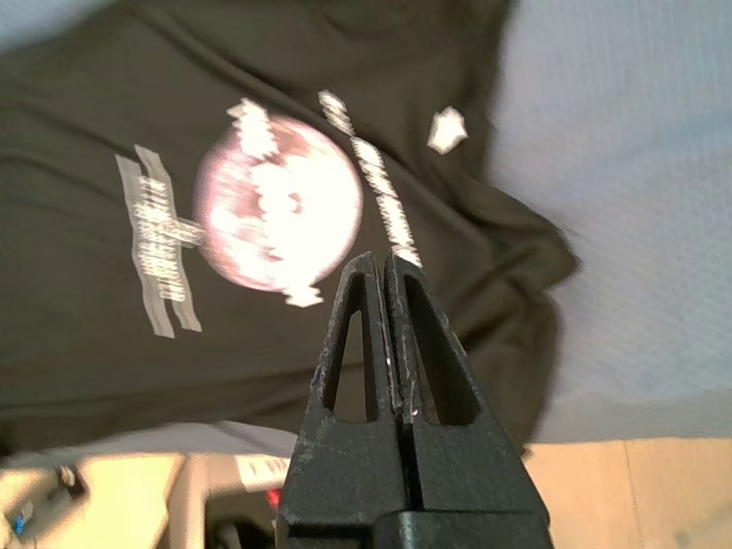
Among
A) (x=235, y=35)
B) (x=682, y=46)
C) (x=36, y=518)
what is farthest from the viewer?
(x=36, y=518)

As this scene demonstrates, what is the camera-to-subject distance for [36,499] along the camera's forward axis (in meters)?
1.174

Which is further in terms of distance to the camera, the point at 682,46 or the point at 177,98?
the point at 177,98

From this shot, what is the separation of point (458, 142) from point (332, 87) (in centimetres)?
11.2

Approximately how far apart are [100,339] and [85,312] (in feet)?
0.100

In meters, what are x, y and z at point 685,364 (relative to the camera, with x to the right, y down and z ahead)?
(0.211, 0.059, 0.332)

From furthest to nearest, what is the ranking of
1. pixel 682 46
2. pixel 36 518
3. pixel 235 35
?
pixel 36 518 > pixel 235 35 > pixel 682 46

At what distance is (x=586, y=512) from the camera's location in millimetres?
862

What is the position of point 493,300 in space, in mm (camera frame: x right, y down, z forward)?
(89, 18, 347)

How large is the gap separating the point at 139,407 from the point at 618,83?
46.1 cm

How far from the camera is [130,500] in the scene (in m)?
1.141

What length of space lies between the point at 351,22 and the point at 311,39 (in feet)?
0.117

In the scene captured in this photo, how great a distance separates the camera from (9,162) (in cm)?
46.7

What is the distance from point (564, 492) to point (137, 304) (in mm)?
795

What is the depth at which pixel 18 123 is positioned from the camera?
0.461 meters

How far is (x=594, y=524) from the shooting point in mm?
858

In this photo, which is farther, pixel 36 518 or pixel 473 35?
pixel 36 518

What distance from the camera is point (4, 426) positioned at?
0.467 meters

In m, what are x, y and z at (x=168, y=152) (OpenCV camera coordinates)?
(-0.177, -0.110, 0.428)

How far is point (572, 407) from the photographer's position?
0.354 m

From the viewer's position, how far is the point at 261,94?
0.405 metres

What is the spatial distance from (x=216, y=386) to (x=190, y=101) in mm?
252

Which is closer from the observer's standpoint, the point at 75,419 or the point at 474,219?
the point at 474,219
